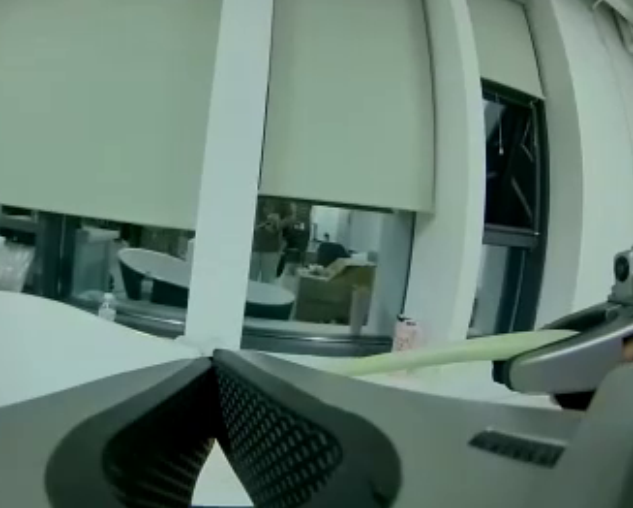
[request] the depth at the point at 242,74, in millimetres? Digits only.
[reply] 901
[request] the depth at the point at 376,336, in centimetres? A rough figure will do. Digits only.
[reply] 157
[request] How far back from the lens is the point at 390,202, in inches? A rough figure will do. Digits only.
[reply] 49
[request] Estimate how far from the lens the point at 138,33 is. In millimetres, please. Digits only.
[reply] 866
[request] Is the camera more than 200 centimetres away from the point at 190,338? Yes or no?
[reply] No
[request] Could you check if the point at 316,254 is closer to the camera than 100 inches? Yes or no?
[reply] Yes
